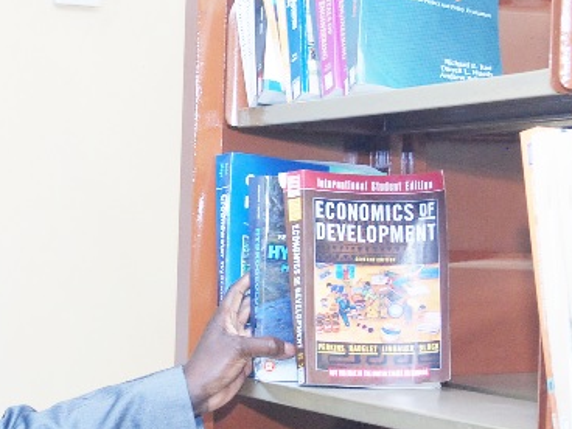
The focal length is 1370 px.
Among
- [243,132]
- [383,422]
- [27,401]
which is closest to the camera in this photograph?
[383,422]

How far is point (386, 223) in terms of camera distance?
1.80 metres

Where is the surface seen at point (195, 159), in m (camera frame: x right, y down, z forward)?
(-0.13, -0.08, 1.95)

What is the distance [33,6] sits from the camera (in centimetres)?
305

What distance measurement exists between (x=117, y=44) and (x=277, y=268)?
1374mm

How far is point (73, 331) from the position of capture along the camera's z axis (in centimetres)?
309

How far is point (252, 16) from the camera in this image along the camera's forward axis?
1.91m

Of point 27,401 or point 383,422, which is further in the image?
point 27,401

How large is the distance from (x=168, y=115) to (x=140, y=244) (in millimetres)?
304

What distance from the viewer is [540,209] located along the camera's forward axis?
4.33 feet

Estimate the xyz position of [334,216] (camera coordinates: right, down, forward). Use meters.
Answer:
(0.06, 0.00, 1.78)

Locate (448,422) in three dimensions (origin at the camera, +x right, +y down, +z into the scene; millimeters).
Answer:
(177, 227, 1512)

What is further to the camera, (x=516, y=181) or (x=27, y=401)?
(x=27, y=401)

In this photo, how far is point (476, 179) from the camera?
2026 mm

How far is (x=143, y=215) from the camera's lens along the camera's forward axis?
3.15m

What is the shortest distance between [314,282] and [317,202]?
102 mm

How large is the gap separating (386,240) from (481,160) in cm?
30

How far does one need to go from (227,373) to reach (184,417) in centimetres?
9

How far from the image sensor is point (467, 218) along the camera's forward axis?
2004mm

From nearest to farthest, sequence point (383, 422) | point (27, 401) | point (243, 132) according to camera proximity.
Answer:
point (383, 422), point (243, 132), point (27, 401)

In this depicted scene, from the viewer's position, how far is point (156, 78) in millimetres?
3154

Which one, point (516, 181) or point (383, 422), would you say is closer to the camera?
point (383, 422)

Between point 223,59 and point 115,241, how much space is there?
123 cm
